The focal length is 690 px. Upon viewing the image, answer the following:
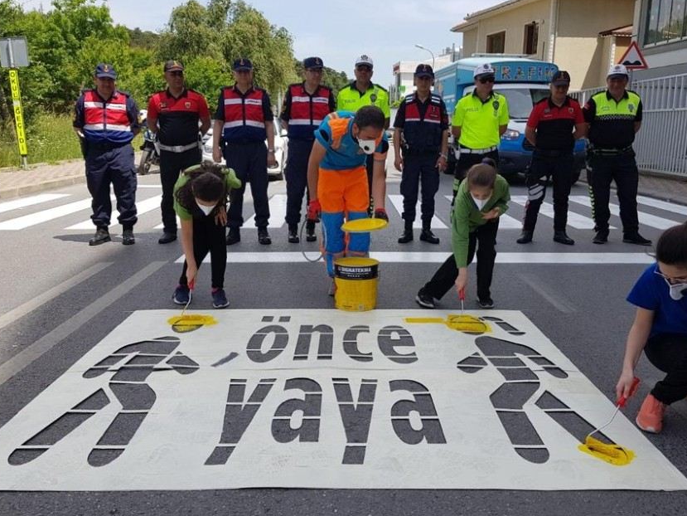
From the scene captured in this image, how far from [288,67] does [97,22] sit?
439 inches

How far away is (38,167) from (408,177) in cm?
1321

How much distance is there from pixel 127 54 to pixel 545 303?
103ft

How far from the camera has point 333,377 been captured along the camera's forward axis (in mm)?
3935

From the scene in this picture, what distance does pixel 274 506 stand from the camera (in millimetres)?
2662

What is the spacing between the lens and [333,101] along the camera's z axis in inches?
322

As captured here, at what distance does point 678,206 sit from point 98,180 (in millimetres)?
9315

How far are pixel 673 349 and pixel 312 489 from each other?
187 centimetres

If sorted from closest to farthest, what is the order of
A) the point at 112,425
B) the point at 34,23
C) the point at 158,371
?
the point at 112,425
the point at 158,371
the point at 34,23

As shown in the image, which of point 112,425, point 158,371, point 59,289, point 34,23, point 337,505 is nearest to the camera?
point 337,505

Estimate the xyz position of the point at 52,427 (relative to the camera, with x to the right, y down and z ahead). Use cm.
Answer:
(-140, 82, 334)

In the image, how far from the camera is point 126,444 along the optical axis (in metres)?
3.16

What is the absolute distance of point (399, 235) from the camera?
28.9 ft

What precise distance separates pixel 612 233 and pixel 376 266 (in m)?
5.03

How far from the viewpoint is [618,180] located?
8.14 m

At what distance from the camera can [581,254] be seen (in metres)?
7.60

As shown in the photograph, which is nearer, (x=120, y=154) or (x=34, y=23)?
(x=120, y=154)

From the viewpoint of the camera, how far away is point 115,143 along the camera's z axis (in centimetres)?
793

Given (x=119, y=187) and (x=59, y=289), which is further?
(x=119, y=187)

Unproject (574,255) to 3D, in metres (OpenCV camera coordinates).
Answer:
(2.56, -0.03, 7.55)

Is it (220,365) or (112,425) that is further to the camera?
(220,365)

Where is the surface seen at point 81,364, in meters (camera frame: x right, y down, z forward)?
(-1.58, 0.64, 4.19)

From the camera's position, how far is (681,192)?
43.2ft
